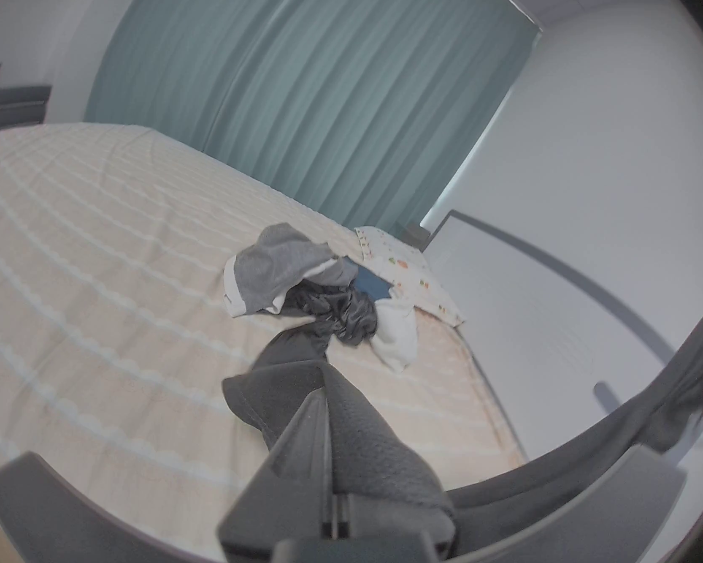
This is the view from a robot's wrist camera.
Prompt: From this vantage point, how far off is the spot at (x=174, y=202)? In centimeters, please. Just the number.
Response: 44.5

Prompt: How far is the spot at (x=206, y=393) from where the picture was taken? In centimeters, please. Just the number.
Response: 20.1

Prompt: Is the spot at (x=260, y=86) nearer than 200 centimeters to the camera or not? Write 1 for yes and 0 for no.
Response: 1

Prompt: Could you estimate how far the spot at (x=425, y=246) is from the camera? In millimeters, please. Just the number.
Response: 1356

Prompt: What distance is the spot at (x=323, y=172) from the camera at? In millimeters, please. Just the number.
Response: 1433

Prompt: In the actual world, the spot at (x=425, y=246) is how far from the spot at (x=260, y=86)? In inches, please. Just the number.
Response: 61.4

